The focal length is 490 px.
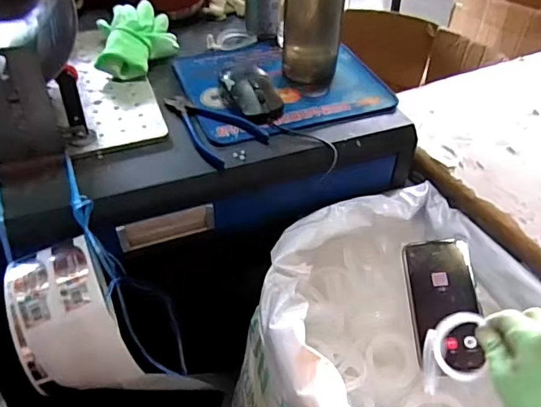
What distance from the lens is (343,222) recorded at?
0.601 meters

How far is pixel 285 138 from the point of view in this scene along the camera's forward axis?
590mm

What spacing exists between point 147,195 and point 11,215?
0.137m

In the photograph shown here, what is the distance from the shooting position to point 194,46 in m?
0.759

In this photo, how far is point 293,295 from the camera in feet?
1.663

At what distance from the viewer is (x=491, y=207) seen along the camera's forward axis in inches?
24.06

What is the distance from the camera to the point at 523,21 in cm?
139.6

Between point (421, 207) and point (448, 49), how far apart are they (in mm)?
947

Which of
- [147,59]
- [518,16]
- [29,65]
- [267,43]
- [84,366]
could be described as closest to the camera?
[84,366]

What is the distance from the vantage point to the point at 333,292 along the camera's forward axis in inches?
23.29

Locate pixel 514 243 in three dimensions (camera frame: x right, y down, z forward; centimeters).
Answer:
(29.1, 4.8, 57.9)

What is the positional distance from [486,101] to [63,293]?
2.265ft

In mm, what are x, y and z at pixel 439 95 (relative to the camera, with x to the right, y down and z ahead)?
(278, -178, 802)

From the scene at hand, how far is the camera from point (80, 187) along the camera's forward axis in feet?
1.706

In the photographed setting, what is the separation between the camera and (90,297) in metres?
0.440

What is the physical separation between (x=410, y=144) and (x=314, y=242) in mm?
189

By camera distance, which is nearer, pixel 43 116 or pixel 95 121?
pixel 43 116

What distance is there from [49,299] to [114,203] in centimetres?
12.6

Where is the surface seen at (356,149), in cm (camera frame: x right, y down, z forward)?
(10.6, -6.7, 60.2)

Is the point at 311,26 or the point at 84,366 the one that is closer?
the point at 84,366

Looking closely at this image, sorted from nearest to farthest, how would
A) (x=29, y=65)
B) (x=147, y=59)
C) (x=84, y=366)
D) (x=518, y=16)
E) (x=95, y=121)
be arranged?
(x=84, y=366) → (x=29, y=65) → (x=95, y=121) → (x=147, y=59) → (x=518, y=16)

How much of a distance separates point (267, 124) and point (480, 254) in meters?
0.311

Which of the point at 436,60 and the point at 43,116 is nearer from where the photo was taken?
the point at 43,116
